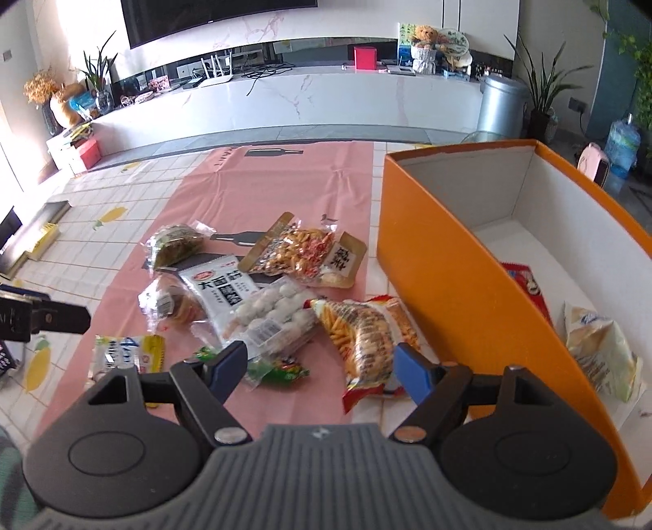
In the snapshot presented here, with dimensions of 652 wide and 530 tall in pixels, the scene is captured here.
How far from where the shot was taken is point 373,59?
135.8 centimetres

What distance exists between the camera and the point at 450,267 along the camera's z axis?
0.597 feet

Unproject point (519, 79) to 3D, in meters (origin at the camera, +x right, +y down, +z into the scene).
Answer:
(1.212, -1.202, 1.294)

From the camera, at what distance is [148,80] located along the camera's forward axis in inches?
60.93

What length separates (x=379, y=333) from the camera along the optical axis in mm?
195

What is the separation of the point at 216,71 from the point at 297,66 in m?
0.493

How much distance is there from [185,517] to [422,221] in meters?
0.204

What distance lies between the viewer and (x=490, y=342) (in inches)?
6.25

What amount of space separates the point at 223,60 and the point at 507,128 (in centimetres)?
163.7

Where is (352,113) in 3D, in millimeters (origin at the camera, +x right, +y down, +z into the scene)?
(165, -871, 1488)

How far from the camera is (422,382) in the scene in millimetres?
103

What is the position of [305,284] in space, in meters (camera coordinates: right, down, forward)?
(-0.015, 0.009, 0.271)

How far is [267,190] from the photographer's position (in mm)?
399

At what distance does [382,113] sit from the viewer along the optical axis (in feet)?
4.835

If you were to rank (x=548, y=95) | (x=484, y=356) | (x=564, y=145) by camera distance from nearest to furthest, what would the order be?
(x=484, y=356) → (x=548, y=95) → (x=564, y=145)

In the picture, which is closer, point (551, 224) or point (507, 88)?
point (551, 224)

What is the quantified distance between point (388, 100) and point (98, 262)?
155.5cm

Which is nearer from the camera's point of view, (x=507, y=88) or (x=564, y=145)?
(x=507, y=88)

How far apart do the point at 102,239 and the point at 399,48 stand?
68.77 inches

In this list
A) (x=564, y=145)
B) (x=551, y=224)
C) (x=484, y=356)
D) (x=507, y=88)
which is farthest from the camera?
(x=564, y=145)

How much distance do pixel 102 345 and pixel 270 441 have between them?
27.1 cm

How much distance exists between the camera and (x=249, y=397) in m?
0.218

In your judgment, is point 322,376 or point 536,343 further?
point 322,376
